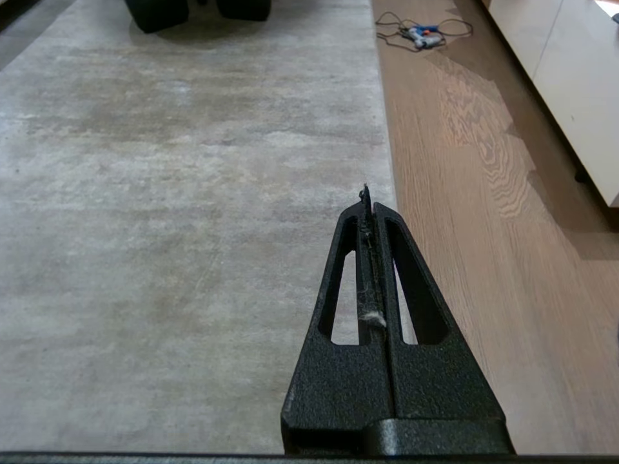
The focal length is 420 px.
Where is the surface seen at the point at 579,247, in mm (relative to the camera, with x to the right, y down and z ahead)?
(652, 39, 961)

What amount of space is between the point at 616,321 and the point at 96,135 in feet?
4.817

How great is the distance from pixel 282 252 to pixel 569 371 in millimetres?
643

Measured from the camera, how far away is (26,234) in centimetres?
104.9

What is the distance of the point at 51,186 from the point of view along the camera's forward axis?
1.165 m

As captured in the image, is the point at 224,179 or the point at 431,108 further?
the point at 431,108

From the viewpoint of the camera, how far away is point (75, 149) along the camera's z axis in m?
1.270

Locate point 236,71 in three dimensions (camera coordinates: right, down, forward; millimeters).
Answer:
(-267, -589, 1554)

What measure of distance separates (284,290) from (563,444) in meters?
0.594

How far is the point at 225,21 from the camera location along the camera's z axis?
6.065 ft

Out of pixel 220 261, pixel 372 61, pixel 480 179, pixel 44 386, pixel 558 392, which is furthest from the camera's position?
pixel 372 61

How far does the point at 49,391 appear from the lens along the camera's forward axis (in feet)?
2.596

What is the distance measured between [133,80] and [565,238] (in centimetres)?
148.2

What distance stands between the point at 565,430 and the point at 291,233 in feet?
2.248

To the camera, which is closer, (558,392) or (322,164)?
(558,392)

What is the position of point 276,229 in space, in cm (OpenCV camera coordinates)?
(-8.2, -0.3, 103.1)

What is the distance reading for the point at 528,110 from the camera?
1.355 meters

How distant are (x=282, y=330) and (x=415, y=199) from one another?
0.505 meters

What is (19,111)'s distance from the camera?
4.637 feet

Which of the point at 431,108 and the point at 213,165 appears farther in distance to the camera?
the point at 431,108

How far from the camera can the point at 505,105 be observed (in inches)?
54.18

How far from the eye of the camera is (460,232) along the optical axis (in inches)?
39.72

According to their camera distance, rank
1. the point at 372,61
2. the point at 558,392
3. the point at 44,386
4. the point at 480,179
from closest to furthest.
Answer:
the point at 558,392, the point at 44,386, the point at 480,179, the point at 372,61
